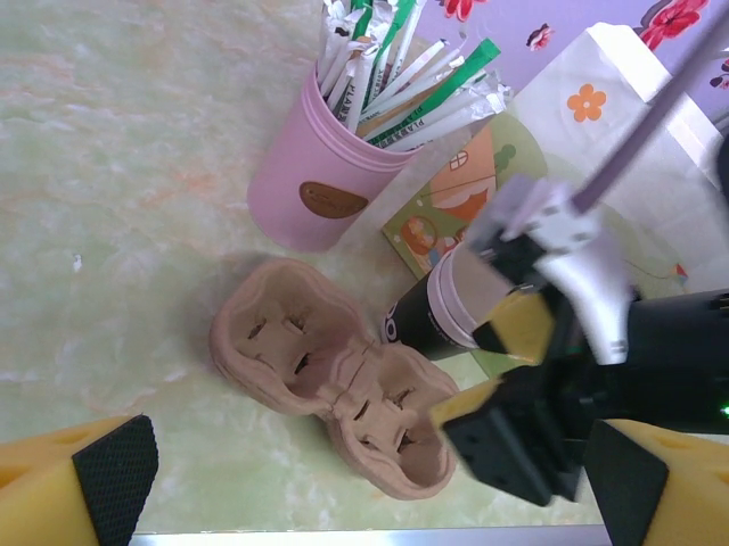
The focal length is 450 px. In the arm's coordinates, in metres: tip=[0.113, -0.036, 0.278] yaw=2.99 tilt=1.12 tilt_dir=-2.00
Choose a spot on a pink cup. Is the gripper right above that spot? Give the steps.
Pink cup: at (320, 175)
Spot straight below the gripper: (170, 494)
Offset right in the image ≈ 0.045 m
Offset up in the image ≈ 0.217 m
Image right, in the arm's axes = (cos(yaw), sin(yaw)) = (cos(2.99), sin(2.99)) = (-0.989, 0.151)
Image up, in the arm's axes = (-sin(yaw), cos(yaw)) = (-0.151, -0.989)
Move = offset right × image right + offset up × image up = 0.045 × (-0.989, 0.151) + 0.217 × (-0.151, -0.989) = (-0.077, -0.208) m
New position = tip + move = (0.113, -0.036) + (-0.077, -0.208) = (0.036, -0.244) m
Length of the move = √((-0.077)² + (-0.208)²) = 0.222 m
Lined up (within 0.02 m)? 0.222 ≥ 0.02, so no
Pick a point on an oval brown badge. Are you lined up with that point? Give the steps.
Oval brown badge: at (327, 201)
Spot straight below the gripper: (170, 494)
Offset right in the image ≈ 0.060 m
Offset up in the image ≈ 0.214 m
Image right, in the arm's axes = (cos(yaw), sin(yaw)) = (cos(2.99), sin(2.99)) = (-0.989, 0.151)
Image up, in the arm's axes = (-sin(yaw), cos(yaw)) = (-0.151, -0.989)
Move = offset right × image right + offset up × image up = 0.060 × (-0.989, 0.151) + 0.214 × (-0.151, -0.989) = (-0.092, -0.203) m
New position = tip + move = (0.113, -0.036) + (-0.092, -0.203) = (0.021, -0.239) m
Length of the move = √((-0.092)² + (-0.203)²) = 0.223 m
Lined up (within 0.02 m)? 0.223 ≥ 0.02, so no
